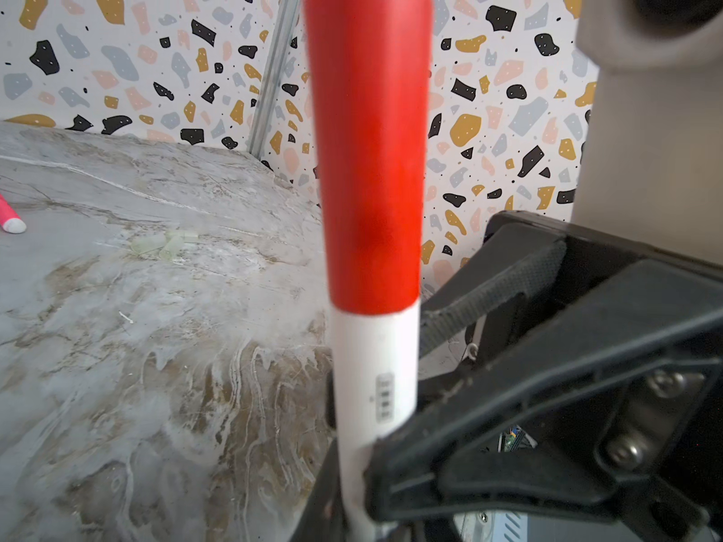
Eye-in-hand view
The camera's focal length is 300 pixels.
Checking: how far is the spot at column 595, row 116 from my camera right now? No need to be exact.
9 cm.
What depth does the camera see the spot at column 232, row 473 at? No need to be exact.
24 cm.
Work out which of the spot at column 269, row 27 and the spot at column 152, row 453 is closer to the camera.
The spot at column 152, row 453.
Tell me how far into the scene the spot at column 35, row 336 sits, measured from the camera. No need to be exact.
26 cm.
